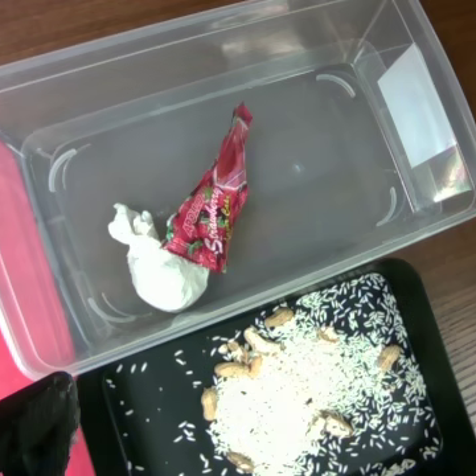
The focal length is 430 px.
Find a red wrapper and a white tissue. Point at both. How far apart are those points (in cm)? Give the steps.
Red wrapper: at (202, 220), depth ≈ 32.4 cm
White tissue: at (168, 278), depth ≈ 30.5 cm
Difference in the image plane ≈ 4.7 cm
Depth difference = 32.4 − 30.5 = 1.9 cm
Total distance = √(difference in the image plane² + depth difference²) = √(4.7² + 1.9²) = 5.1 cm
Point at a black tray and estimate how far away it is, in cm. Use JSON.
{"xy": [126, 438], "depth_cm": 32.0}
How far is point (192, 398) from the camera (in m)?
0.331
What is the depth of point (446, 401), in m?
0.340
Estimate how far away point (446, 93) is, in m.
0.295
